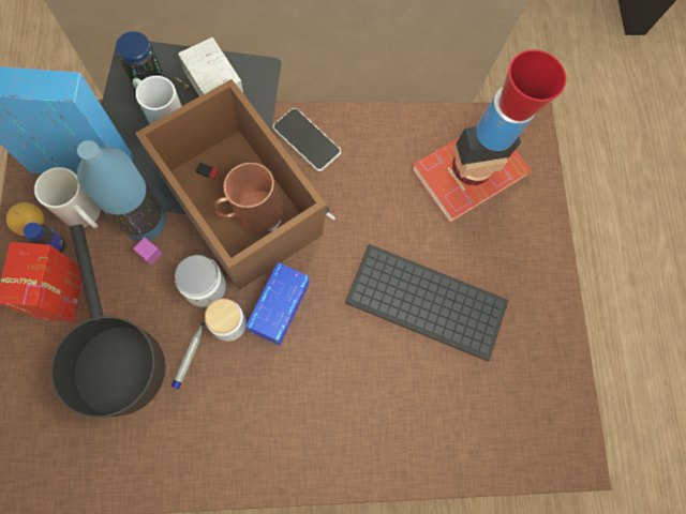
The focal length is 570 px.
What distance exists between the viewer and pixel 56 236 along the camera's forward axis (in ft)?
3.489

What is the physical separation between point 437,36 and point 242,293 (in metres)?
0.920

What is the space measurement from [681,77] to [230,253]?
1.929 m

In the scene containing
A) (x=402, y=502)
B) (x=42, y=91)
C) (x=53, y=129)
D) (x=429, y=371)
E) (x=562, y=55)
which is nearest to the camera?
(x=42, y=91)

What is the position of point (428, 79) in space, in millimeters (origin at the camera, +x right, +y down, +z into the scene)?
(261, -544, 1737)

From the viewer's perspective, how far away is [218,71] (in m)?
1.161

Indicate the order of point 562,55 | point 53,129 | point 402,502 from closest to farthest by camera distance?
point 53,129
point 402,502
point 562,55

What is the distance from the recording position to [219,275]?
1.028 meters

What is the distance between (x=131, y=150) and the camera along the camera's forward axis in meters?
1.168

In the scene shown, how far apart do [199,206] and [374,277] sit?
38.1 centimetres

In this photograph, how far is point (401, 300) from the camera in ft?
3.642

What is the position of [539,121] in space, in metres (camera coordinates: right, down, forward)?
(0.438, -0.302, 1.259)

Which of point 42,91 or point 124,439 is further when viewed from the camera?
point 124,439

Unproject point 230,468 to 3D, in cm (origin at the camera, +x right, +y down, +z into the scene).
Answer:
(-20.1, 38.0, 101.6)

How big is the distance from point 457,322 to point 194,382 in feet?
1.682

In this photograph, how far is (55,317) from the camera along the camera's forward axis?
1.027 m

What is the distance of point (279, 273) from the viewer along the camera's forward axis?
1045 mm

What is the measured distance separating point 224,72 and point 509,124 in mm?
585

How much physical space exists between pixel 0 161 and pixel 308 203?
1.342 meters

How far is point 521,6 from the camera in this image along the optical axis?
4.718 feet

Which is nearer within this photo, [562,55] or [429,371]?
[429,371]

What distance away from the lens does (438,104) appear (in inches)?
49.30
